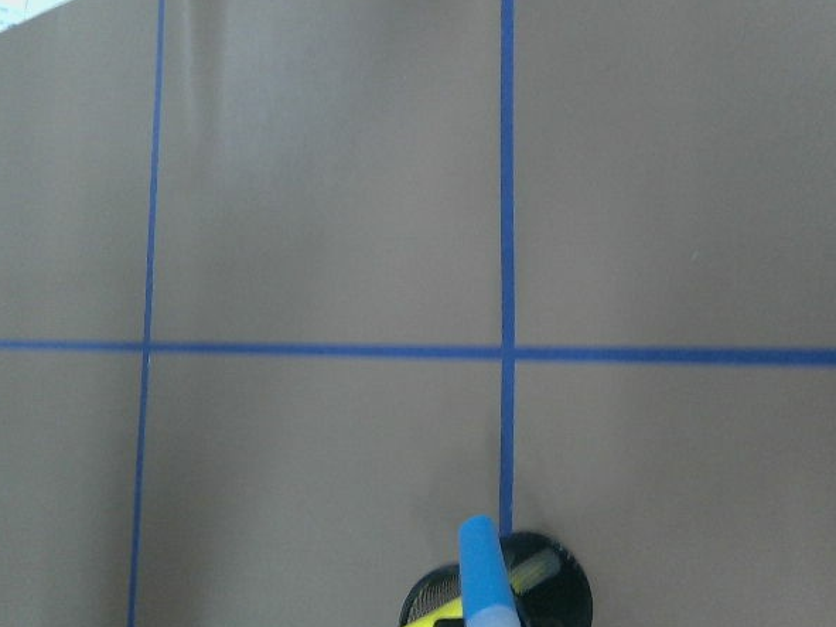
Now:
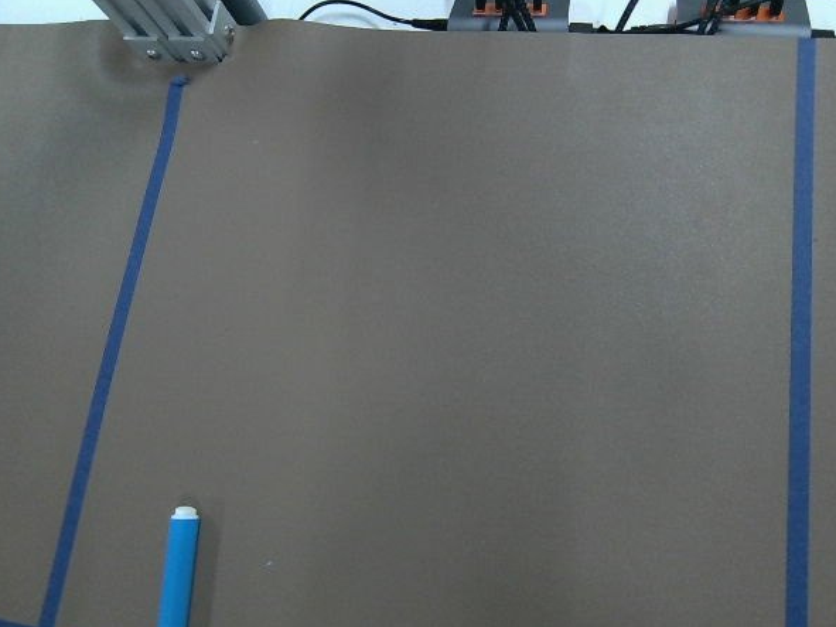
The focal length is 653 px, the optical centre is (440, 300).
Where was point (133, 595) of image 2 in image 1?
[575, 304]
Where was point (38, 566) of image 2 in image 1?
[490, 299]
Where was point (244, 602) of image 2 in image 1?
[677, 290]
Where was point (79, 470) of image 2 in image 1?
[503, 221]
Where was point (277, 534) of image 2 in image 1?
[697, 229]
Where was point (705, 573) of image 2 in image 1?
out of view
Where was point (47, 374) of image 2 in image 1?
[456, 155]
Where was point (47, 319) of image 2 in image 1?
[443, 112]
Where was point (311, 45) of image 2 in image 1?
out of view
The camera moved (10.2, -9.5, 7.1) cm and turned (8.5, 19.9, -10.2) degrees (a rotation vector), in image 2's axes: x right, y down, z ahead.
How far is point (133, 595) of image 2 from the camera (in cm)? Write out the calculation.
Same point in image 1: (575, 304)
Lens distortion: small
Without the rotation = (575, 304) rotated by (-8.5, -19.9, 10.2) degrees = (335, 405)
Disparity in x = 335 − 133 = 202 px
Pixels from centre = 335 − 440 = -105 px
Depth = (focal length × move right − pixels from centre × move ahead) / disparity = (653 × 10.2 − (-105) × 7.1) / 202 = (6660.6 − (-745.5)) / 202 = 7406.1 / 202 = 36.7 cm
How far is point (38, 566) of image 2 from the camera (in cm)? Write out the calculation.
Same point in image 1: (490, 299)
Lens distortion: small
Without the rotation = (490, 299) rotated by (-8.5, -19.9, 10.2) degrees = (249, 387)
Disparity in x = 249 − 38 = 211 px
Pixels from centre = 249 − 440 = -191 px
Depth = (focal length × move right − pixels from centre × move ahead) / disparity = (653 × 10.2 − (-191) × 7.1) / 211 = (6660.6 − (-1356.1)) / 211 = 8016.7 / 211 = 38.0 cm
